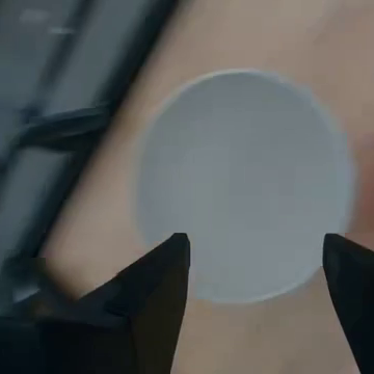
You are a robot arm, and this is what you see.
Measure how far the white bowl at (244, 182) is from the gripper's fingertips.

Roughly 178 mm.

